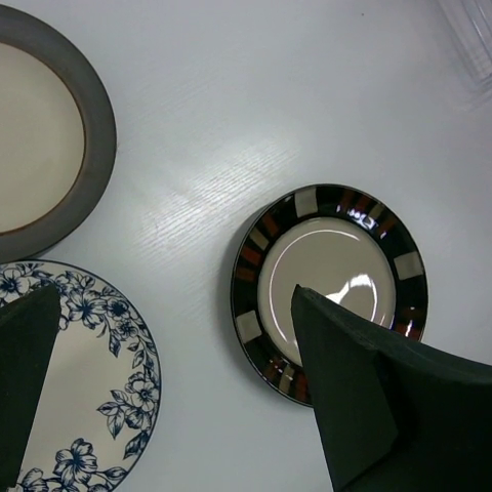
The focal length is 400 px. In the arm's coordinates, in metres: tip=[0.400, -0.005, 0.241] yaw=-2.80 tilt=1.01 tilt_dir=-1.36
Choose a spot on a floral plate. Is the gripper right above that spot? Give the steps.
Floral plate: pixel (98, 407)
Going straight down, the gripper lands at: (135, 298)
Error right in the image ≈ -0.032 m
Error up in the image ≈ -0.095 m
Image right, in the arm's axes = (cos(yaw), sin(yaw)) = (cos(-2.80), sin(-2.80)) = (-0.942, -0.335)
Image up, in the arm's axes = (-sin(yaw), cos(yaw)) = (0.335, -0.942)
Move = error right × image right + error up × image up = -0.032 × (-0.942, -0.335) + (-0.095) × (0.335, -0.942) = (-0.002, 0.100) m
Target = tip + move = (0.400, -0.005) + (-0.002, 0.100) = (0.398, 0.095) m
Length of the move = √((-0.002)² + 0.100²) = 0.100 m
Lined up (within 0.02 m)? 0.100 ≥ 0.02, so no
